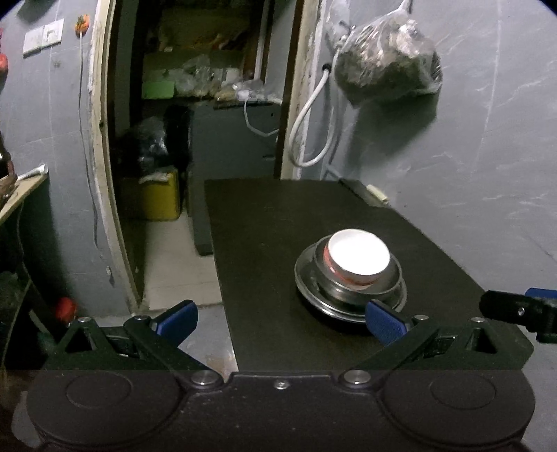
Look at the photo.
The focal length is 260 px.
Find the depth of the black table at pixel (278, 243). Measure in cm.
49.7
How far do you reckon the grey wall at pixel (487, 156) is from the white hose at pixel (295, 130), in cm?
54.0
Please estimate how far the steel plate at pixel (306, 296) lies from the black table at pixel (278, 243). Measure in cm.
19.1
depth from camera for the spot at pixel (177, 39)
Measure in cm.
138.7
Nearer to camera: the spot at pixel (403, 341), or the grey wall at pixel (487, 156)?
spot at pixel (403, 341)
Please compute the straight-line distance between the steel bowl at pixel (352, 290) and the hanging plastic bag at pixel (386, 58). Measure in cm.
46.3
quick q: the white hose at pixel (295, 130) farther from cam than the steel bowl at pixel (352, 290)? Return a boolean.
True
